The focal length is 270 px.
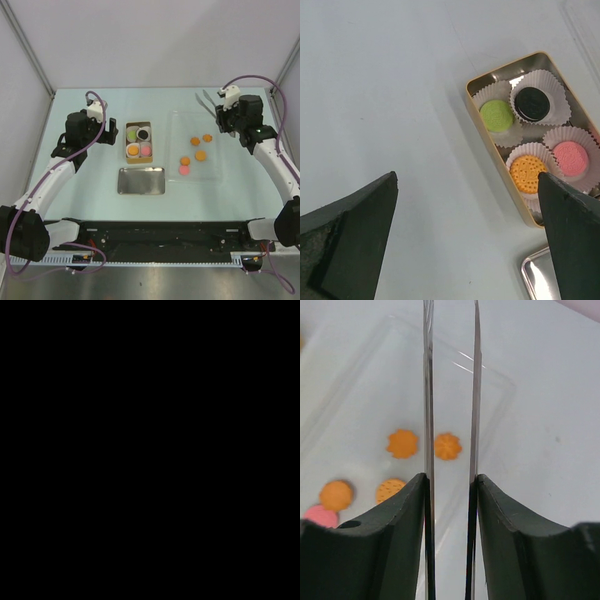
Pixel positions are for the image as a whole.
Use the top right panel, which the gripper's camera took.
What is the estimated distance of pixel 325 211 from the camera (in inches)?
3.80

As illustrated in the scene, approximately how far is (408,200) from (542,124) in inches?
7.60

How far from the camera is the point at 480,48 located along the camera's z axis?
0.39 meters

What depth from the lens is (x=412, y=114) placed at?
373 millimetres

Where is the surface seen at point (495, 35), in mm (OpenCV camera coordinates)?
(68, -170, 397)

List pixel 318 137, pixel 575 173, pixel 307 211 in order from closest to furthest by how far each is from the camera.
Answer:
pixel 575 173, pixel 307 211, pixel 318 137

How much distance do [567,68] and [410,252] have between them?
0.32m

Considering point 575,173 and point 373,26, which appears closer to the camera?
point 575,173

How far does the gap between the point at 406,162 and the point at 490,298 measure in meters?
0.19

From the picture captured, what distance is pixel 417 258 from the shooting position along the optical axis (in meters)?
0.32

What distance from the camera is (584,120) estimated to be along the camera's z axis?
308mm

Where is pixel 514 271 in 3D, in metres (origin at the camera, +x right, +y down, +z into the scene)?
(0.074, 0.140, 0.308)

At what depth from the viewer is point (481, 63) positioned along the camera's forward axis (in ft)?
1.27

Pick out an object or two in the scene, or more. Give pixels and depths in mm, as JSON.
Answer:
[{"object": "pink cookie", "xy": [570, 158], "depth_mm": 324}, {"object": "black cookie", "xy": [533, 101], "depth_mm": 341}, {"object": "tan box", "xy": [496, 152], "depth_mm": 310}, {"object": "green cookie", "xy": [496, 115], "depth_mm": 350}, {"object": "shiny metal lid", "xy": [538, 288], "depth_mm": 299}, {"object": "orange cookie", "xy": [528, 173], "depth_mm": 319}]

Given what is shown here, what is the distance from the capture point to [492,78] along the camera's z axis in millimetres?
342

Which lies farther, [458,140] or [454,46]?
[454,46]

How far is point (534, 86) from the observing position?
0.35 m
